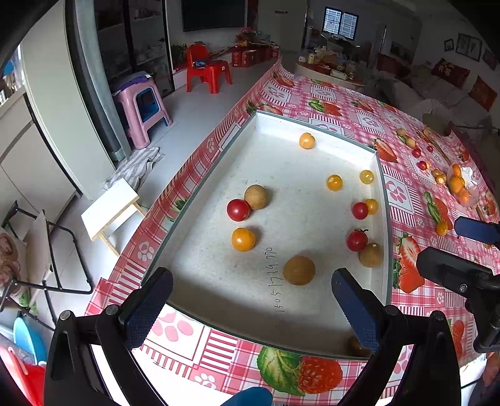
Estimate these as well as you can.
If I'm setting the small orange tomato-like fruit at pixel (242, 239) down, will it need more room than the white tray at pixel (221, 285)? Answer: no
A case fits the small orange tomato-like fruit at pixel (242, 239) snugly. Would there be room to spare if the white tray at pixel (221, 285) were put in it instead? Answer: no
